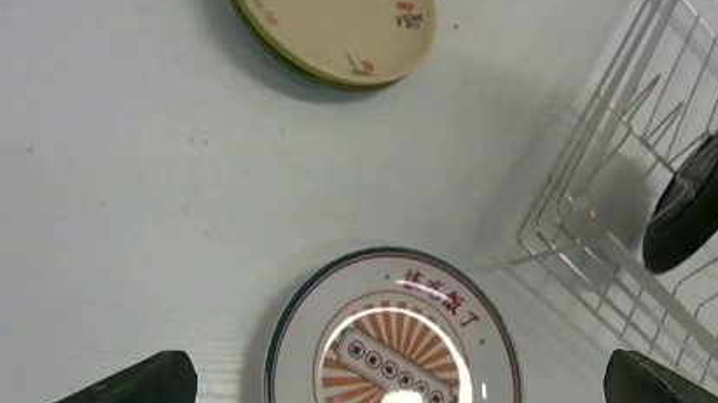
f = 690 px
In the photo, the green-edged plate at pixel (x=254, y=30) is found to the left of the gripper.
Measured along the approach axis, the fingertips are short of the green-edged plate by 0.30 metres.
